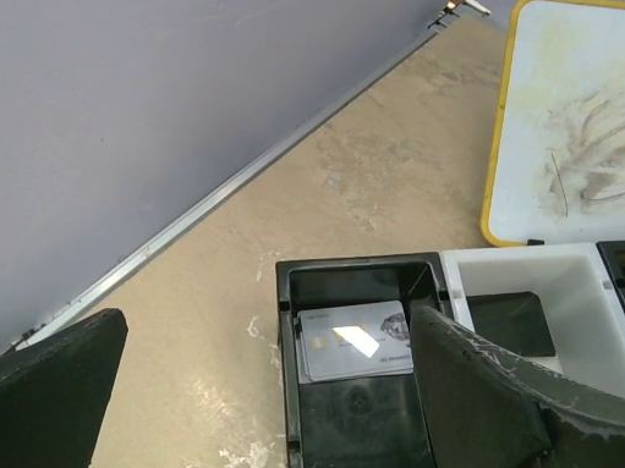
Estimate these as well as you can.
Could you check which is nearer to the camera, point 43,461 or point 355,66? Reply in plain English.
=> Of point 43,461 and point 355,66, the lower depth value goes to point 43,461.
From where the camera sits, does point 26,461 lie nearer than point 236,103?
=> yep
Does point 506,331 lie farther from the camera than point 316,61?
=> nope
Point 384,330 — depth in centimetres? A rough figure will do. Reply in plain English.
=> Point 384,330 has a depth from the camera of 40 cm.
what's the real distance point 355,66 to point 506,331
Report lengths in centimetres. A rough figure will do. Reply in plain English.
=> Point 355,66 and point 506,331 are 34 cm apart.
